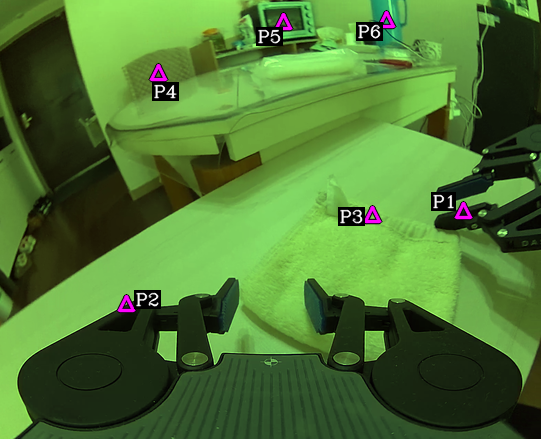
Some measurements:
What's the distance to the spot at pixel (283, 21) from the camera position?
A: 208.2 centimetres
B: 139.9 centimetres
B
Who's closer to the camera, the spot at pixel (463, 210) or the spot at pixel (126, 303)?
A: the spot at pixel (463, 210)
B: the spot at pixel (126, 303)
A
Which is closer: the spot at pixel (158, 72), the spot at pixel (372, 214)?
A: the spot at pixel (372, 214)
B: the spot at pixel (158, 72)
A
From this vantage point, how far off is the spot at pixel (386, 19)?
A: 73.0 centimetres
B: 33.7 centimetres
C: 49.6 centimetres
A
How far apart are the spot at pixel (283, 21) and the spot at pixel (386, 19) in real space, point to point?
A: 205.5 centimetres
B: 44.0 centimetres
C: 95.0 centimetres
C
